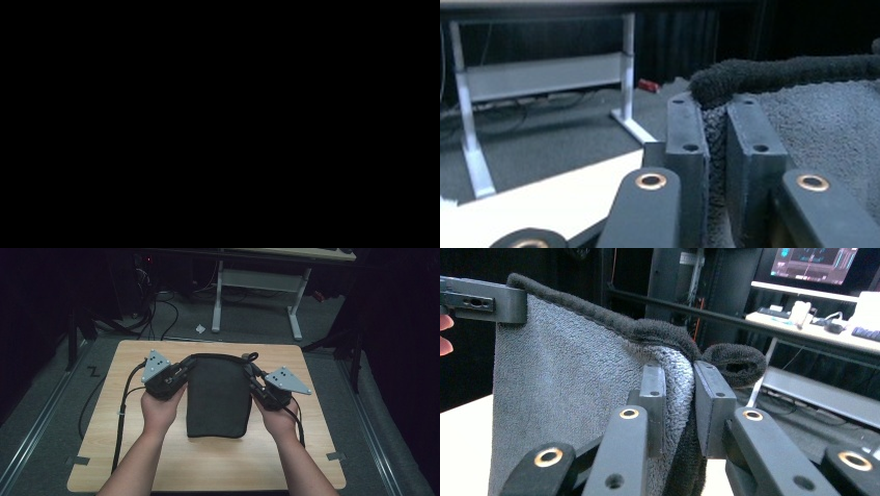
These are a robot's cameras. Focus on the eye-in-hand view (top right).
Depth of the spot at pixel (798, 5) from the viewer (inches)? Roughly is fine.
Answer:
57
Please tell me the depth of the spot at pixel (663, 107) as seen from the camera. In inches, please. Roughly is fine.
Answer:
88
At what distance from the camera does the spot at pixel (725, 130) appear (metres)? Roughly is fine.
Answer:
0.10
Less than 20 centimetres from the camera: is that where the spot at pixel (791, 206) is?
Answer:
Yes
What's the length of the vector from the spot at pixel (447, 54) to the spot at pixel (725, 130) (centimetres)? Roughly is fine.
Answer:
194
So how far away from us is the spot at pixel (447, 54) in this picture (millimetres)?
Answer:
1731
